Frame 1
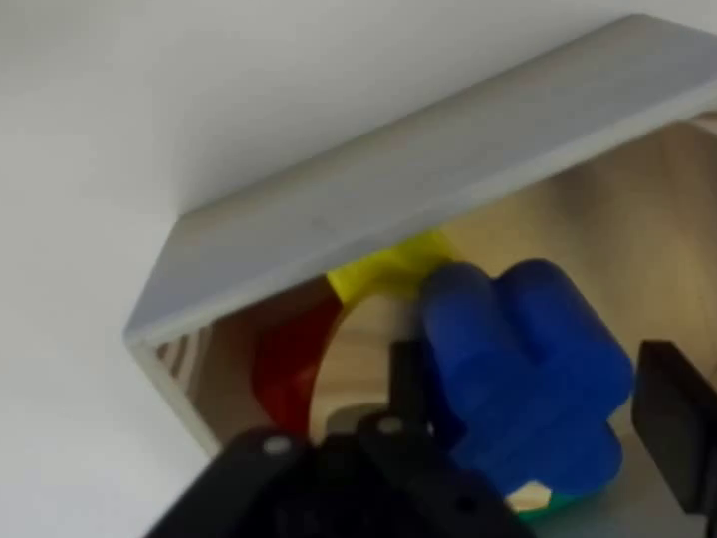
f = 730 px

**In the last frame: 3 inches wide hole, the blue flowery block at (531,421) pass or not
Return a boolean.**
True

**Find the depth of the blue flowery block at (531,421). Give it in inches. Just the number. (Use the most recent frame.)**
5.5

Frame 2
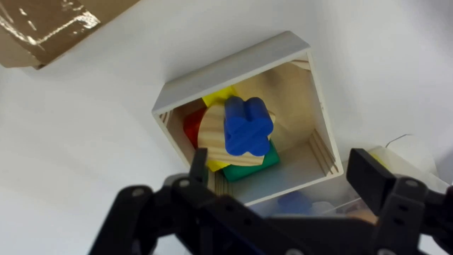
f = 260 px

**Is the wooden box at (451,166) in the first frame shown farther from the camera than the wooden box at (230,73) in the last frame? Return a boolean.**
False

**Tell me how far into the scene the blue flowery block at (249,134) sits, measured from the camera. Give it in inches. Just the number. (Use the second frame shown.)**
8.1

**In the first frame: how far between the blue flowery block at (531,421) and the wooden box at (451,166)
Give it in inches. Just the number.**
2.1

